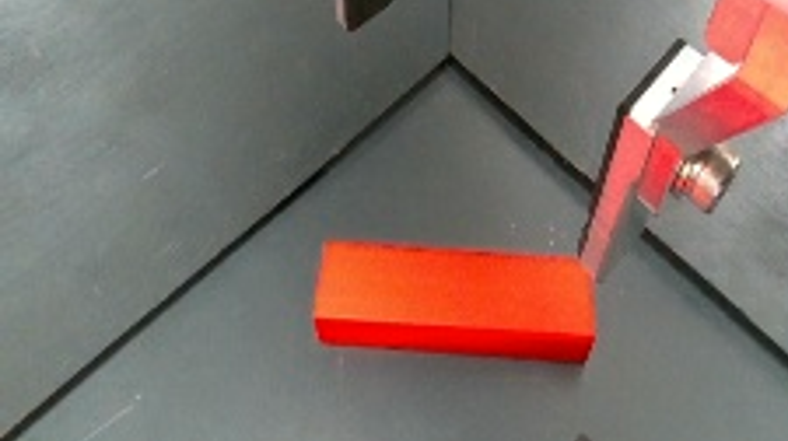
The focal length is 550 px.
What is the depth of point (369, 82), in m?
0.376
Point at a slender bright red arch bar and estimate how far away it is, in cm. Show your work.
Pixel: (369, 295)
Edges: (316, 292), (592, 311)
Size in the image = sqrt((592 - 316)^2 + (311 - 292)^2) = 277 px
Actual size ≈ 14.9 cm
Depth = focal length * actual size / size in the image = 550 * 14.9 / 277 = 29.6 cm
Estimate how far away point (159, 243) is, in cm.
31.1
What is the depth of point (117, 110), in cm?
29.7
